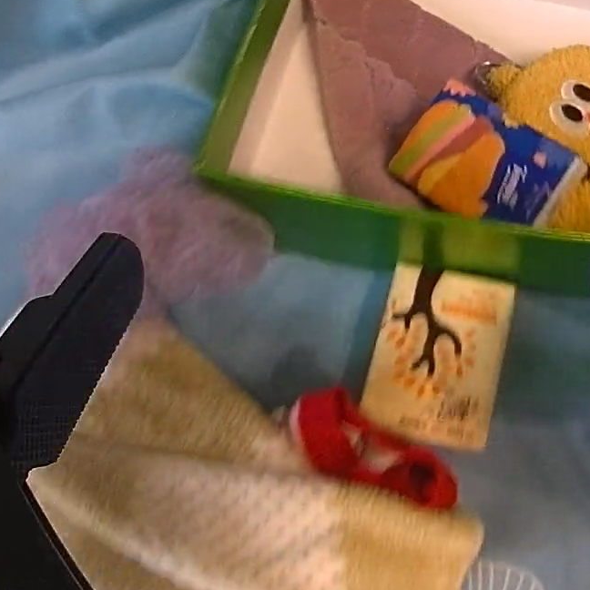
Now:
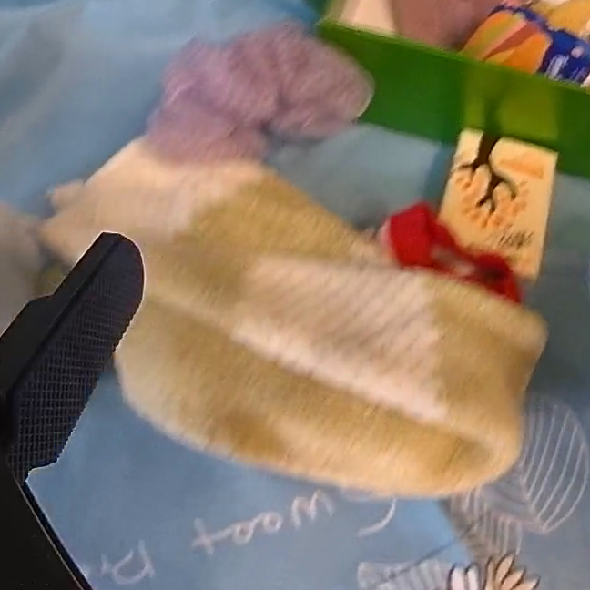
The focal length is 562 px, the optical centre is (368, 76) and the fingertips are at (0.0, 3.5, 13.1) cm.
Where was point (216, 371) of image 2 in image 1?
[115, 581]
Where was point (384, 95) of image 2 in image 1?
[296, 233]
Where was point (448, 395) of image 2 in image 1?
out of view
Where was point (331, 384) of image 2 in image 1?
out of view
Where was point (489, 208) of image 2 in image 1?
[427, 370]
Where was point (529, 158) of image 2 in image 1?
[478, 299]
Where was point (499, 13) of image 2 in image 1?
[442, 103]
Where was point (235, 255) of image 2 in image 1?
[124, 458]
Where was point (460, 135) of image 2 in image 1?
[395, 269]
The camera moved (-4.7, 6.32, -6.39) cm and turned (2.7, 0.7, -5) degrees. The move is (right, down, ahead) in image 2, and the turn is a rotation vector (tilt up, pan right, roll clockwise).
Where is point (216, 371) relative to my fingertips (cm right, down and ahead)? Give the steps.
Same point in image 1: (115, 581)
Lens distortion: too large to triangulate
Estimated depth ≈ 16.7 cm
Right of the camera ≈ -5.2 cm
Down from the camera ≈ 10.0 cm
Offset = (right, down, depth) - fingertips = (-5.2, 10.0, 16.7) - (0.0, 3.5, 13.1) = (-5.2, 6.5, 3.6) cm
Between the fingers? no
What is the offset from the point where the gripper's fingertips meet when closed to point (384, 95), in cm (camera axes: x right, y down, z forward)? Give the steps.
Same point in image 1: (296, 233)
Lens distortion: small
Without the rotation = (296, 233) rotated by (-2.7, -0.7, 5) degrees = (273, 255)
Disparity in y = 255 - 95 = 160 px
Pixels from centre = 255 - 76 = 179 px
Depth = (focal length * move down - pixels from centre * move ahead) / disparity = (562 * 6.32 - 179 * (-6.39)) / 160 = (3551.84 - (-1143.81)) / 160 = 4695.65 / 160 = 29.3 cm
Right of the camera = (x - centre x) * depth / focal length = (384 - 368) * 29.3 / 562 = 0.8 cm
Down from the camera = (y - centre y) * depth / focal length = (95 - 76) * 29.3 / 562 = 1.0 cm
Offset = (right, down, depth) - fingertips = (0.8, 1.0, 29.3) - (0.0, 3.5, 13.1) = (0.8, -2.5, 16.2) cm
Between the fingers? no
